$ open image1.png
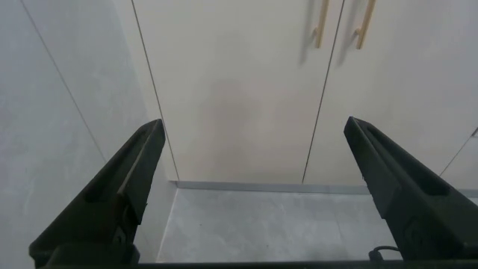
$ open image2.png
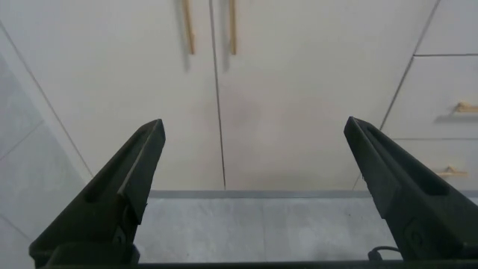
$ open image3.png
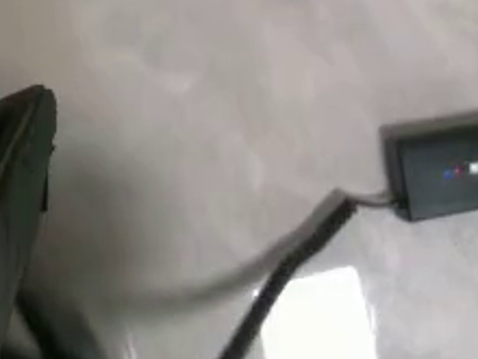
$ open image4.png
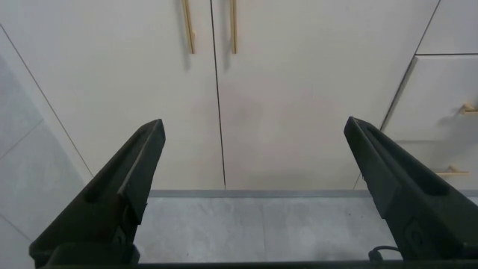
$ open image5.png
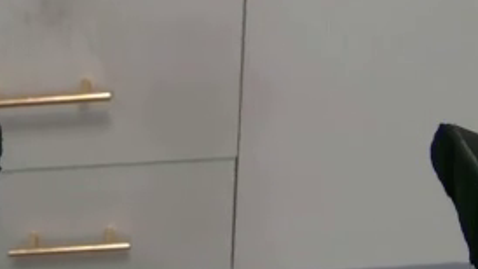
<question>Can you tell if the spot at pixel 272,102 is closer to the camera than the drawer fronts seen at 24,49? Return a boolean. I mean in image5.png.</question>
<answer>false</answer>
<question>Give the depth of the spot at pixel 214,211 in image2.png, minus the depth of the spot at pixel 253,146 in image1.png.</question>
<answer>148 mm</answer>
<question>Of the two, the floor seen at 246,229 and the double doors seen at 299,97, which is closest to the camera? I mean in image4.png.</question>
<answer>the double doors</answer>
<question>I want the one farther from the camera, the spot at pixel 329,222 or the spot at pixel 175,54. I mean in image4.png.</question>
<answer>the spot at pixel 329,222</answer>
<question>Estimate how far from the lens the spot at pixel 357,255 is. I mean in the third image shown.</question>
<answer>808 mm</answer>
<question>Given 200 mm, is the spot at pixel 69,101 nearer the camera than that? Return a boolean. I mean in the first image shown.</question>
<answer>false</answer>
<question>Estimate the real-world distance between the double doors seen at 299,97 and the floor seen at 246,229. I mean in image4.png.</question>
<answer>452 mm</answer>
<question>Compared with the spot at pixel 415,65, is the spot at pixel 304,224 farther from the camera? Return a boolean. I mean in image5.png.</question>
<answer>true</answer>
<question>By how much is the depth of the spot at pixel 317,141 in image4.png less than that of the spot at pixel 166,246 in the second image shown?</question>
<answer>102 mm</answer>
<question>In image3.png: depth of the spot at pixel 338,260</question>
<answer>807 mm</answer>
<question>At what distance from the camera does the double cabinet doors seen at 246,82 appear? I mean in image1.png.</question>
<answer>549 mm</answer>
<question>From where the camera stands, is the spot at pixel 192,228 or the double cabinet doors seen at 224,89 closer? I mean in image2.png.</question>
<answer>the double cabinet doors seen at 224,89</answer>
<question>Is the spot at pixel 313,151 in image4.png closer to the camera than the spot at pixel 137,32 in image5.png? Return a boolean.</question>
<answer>false</answer>
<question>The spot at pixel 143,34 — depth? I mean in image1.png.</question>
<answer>487 mm</answer>
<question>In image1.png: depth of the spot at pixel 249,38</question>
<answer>488 mm</answer>
